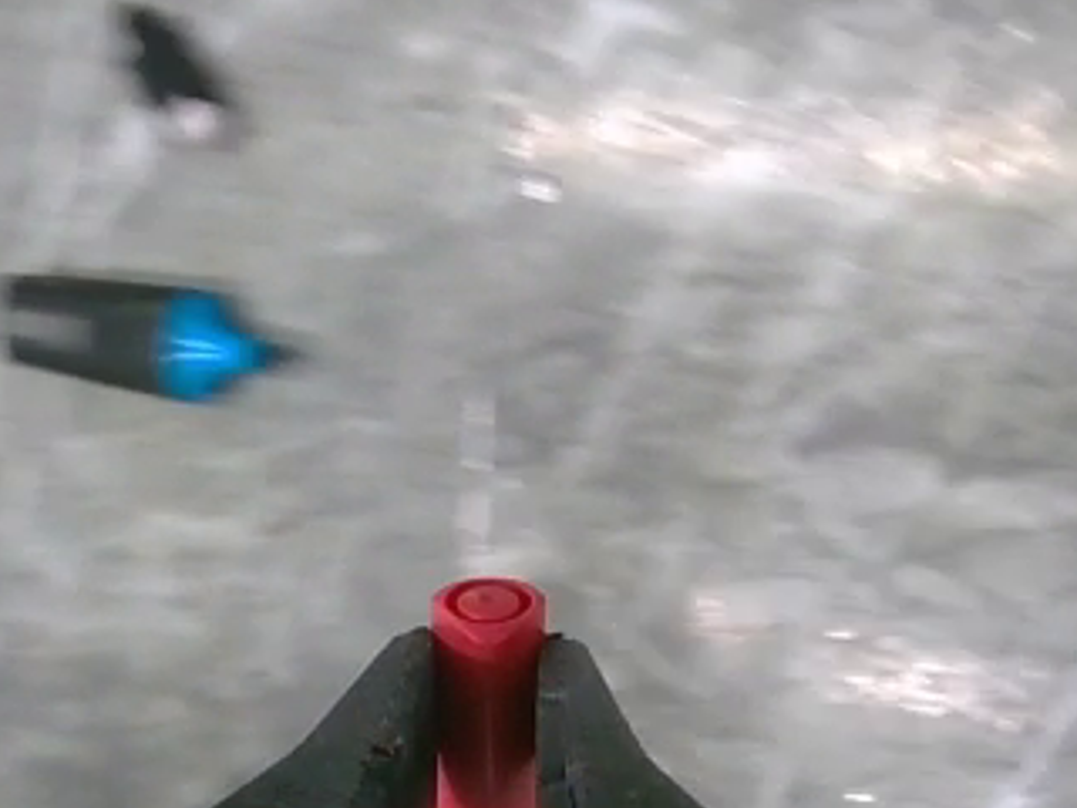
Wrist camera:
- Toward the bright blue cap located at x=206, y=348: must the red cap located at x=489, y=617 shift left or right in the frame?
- Left
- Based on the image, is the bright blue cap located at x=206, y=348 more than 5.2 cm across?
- No
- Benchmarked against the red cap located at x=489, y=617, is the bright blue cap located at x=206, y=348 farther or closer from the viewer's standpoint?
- Farther
